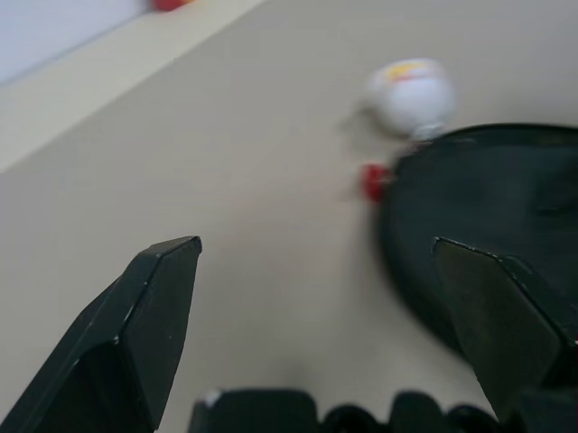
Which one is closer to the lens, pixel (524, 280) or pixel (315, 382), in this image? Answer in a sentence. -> Pretty sure it's pixel (524, 280).
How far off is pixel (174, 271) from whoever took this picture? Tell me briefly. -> Estimated at 8.1 cm.
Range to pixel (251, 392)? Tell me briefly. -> Estimated at 5.3 cm.
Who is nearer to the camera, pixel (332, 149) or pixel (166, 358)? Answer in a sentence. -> Pixel (166, 358) is the nearer one.
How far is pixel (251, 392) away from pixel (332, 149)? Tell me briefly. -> Best guess: 24.0 cm.
